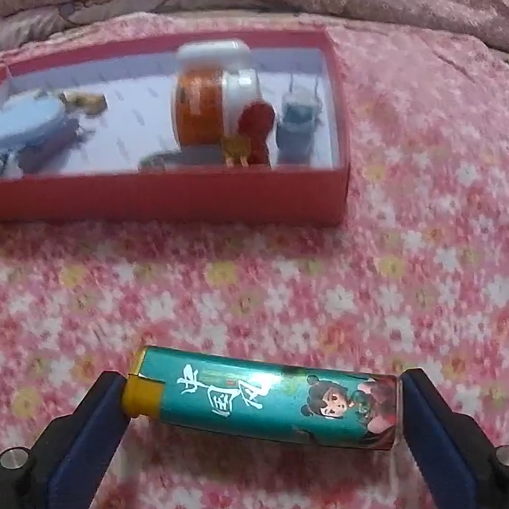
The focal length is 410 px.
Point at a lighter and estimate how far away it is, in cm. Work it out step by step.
Position in the image: (178, 387)
Edges: (257, 438), (266, 363)
Span in the image = sqrt((266 - 257)**2 + (438 - 363)**2) = 76 px
Physical span ~ 2.1 cm
Depth = focal length * physical span / span in the image = 410 * 2.1 / 76 = 11.3 cm
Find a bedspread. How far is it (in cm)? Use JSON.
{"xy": [492, 257], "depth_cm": 15.4}
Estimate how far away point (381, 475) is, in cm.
11.3
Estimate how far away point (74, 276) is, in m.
0.17
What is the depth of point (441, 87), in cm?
28.1
